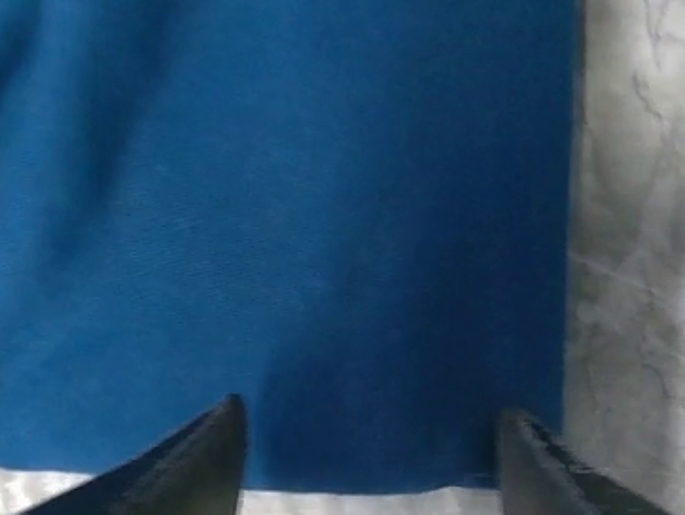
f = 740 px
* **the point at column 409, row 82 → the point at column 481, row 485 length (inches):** 3.3
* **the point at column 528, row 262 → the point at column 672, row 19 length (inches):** 2.0
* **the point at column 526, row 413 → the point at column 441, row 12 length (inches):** 3.1
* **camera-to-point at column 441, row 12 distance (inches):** 5.8
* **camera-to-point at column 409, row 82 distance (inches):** 5.8
